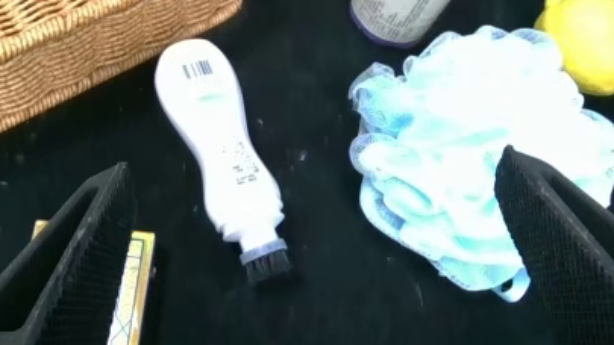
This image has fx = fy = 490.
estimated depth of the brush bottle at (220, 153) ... 27.0 cm
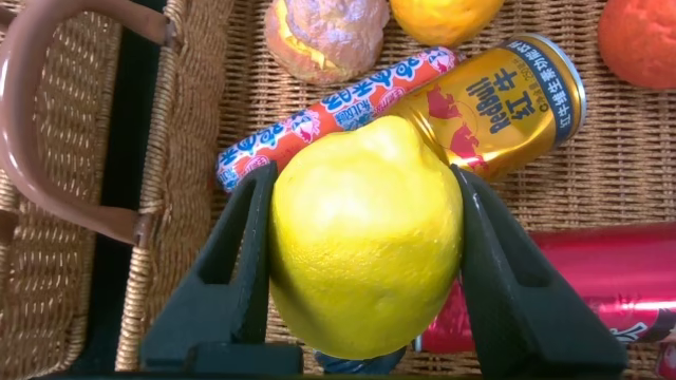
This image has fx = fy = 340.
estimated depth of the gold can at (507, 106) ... 16.2 cm
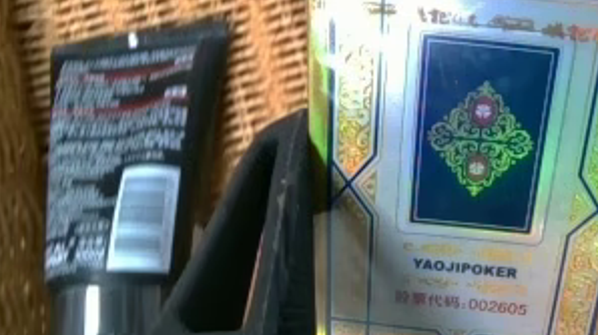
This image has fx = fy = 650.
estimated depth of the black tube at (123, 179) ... 24.0 cm
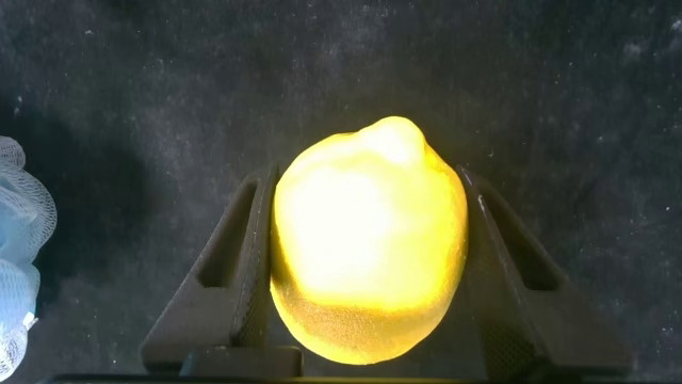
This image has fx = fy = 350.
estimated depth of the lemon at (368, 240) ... 9.6 cm
